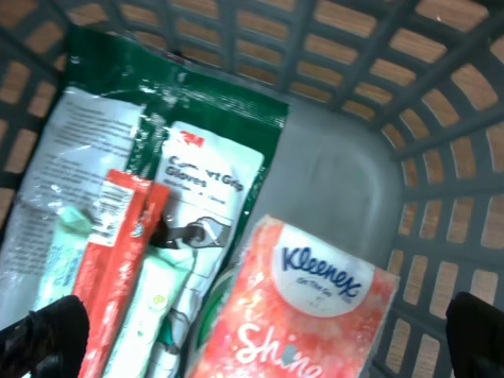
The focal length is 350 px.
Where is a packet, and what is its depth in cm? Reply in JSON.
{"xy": [296, 333], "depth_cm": 11.7}
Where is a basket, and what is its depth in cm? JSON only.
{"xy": [444, 89], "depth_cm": 15.1}
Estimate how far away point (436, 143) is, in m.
0.18
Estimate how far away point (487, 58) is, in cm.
12.7
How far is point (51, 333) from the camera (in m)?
0.08
